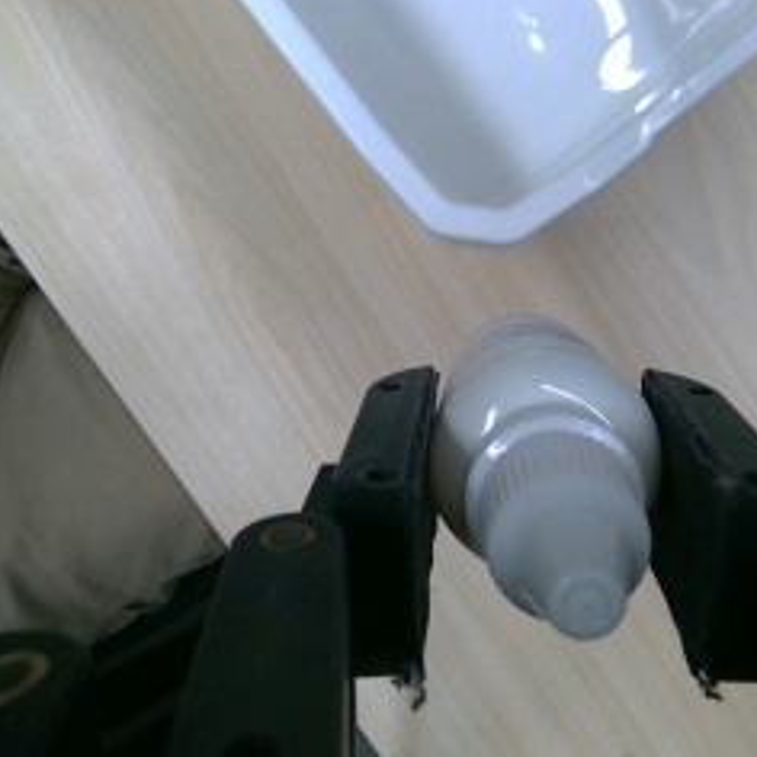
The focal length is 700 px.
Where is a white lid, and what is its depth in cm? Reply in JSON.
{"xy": [559, 521], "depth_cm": 7.2}
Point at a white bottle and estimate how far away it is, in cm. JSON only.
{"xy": [546, 453], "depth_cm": 7.9}
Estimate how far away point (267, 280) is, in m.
0.280
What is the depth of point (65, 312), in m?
0.275
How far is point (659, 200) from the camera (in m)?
0.289
